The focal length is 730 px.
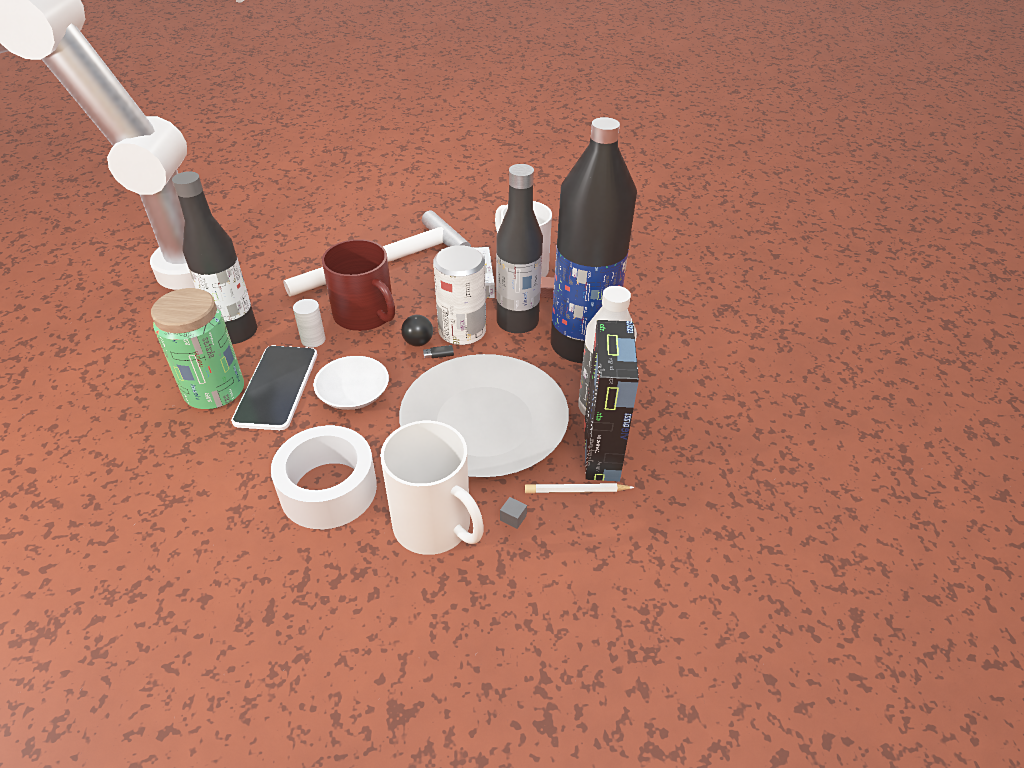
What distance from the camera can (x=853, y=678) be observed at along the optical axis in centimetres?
67.3

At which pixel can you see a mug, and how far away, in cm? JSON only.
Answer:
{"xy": [358, 291], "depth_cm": 97.1}

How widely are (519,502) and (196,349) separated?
0.406 metres

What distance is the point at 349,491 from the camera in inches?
29.88

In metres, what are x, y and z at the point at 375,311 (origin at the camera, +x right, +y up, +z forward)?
(-0.187, 0.099, 1.004)

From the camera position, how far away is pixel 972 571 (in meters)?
0.756

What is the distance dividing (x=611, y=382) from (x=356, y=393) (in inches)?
13.97

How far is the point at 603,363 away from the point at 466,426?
0.729ft

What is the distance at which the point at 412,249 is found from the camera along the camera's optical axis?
3.730 ft

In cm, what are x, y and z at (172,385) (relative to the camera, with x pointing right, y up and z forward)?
(-43.3, -0.2, 93.5)

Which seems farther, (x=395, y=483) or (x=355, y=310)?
(x=355, y=310)

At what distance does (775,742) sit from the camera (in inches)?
24.87

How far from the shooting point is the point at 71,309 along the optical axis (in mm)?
1042

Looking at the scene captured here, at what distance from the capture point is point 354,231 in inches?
47.13

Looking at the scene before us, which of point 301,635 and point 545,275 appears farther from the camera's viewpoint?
point 545,275

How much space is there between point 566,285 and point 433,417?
0.230 meters

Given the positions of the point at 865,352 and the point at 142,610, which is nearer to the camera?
the point at 142,610

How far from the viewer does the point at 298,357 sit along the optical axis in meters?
0.964
